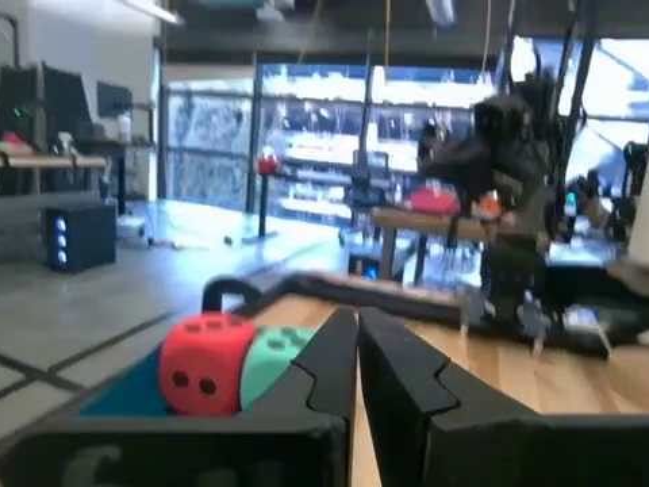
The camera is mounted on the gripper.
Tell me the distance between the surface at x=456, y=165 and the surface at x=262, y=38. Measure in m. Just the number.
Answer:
4.869
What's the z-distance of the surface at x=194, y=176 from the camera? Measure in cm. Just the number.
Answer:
534.4
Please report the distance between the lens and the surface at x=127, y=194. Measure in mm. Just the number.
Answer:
5320
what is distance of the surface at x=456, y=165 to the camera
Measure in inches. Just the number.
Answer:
20.5
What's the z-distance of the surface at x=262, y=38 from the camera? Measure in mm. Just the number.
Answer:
4806
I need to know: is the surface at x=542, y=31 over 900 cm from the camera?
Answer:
no
